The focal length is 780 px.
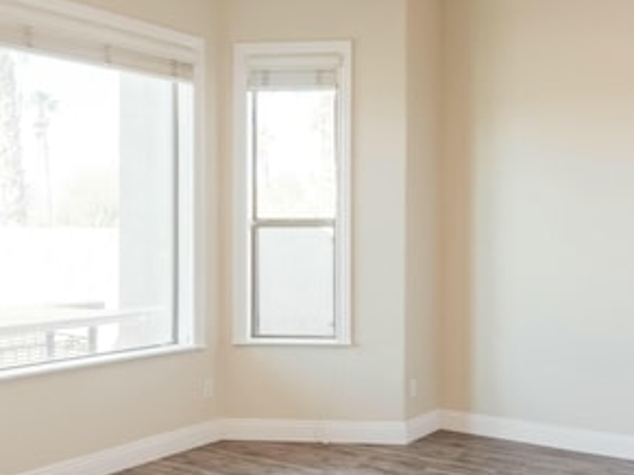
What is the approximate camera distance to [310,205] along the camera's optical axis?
517 centimetres

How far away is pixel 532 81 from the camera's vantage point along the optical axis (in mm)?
5054

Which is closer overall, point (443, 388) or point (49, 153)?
point (49, 153)

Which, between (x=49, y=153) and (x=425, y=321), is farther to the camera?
(x=425, y=321)

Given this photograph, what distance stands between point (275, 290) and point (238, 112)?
121 centimetres

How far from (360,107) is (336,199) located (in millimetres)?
621

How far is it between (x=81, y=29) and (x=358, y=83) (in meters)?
1.76

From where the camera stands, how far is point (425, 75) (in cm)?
523

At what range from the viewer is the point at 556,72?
496 centimetres

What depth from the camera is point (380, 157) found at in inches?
199

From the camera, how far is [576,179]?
4.89 meters

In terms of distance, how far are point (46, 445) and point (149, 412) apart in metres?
0.71

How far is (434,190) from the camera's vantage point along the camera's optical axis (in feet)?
17.6

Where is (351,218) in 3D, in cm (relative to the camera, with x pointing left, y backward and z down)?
(-23, -510, -12)

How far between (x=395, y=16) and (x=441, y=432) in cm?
280

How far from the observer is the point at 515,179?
5.13 metres

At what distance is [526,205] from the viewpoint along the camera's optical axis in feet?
16.7

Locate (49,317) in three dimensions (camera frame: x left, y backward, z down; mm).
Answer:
(1490, -4356, 443)

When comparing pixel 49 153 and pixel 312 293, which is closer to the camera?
pixel 49 153

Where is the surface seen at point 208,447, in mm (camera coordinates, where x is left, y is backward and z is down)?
(685, -4928, 1329)

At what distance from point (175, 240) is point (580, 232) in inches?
102
